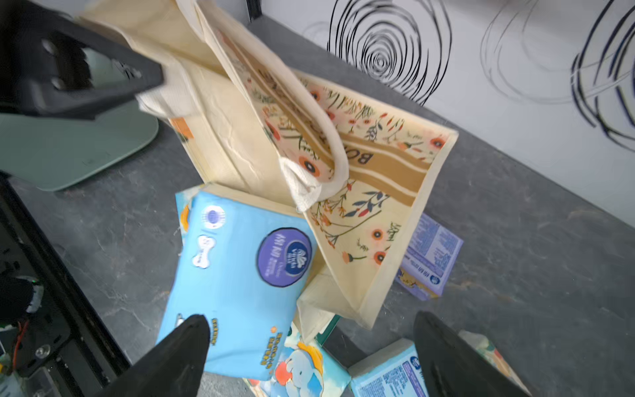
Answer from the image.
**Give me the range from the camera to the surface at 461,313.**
The camera is 0.35 meters from the surface at 461,313.

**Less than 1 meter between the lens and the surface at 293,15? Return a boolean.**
True

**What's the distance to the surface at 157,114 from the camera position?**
The camera is 0.19 meters from the surface at 157,114.

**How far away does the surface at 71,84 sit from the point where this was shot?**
Depth: 0.16 meters.

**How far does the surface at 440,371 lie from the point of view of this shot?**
About 0.08 meters from the camera.

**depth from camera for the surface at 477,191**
Depth: 0.44 meters.

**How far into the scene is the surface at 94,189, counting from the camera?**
I'd say 0.42 meters.

